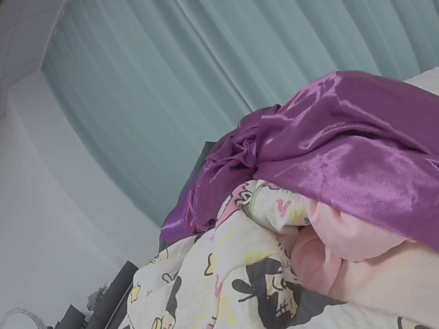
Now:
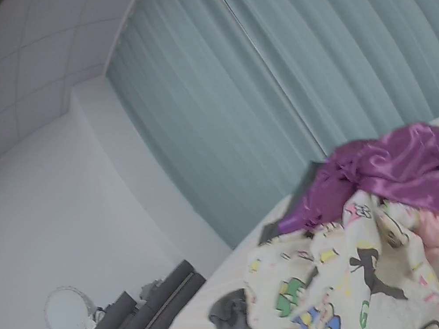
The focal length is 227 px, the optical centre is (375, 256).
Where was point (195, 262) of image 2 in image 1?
[137, 262]
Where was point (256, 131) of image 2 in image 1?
[192, 112]
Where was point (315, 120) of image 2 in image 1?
[255, 96]
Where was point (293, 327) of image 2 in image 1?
out of view
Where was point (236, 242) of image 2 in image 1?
hidden
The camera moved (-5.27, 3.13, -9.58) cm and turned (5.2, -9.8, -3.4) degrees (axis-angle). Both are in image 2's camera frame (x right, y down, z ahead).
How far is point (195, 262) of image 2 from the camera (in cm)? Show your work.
Match in image 1: (137, 262)
Lens distortion: too large to triangulate
Estimated depth ≈ 196.6 cm
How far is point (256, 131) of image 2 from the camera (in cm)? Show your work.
Match in image 1: (192, 112)
Lens distortion: too large to triangulate
Estimated depth ≈ 142.2 cm
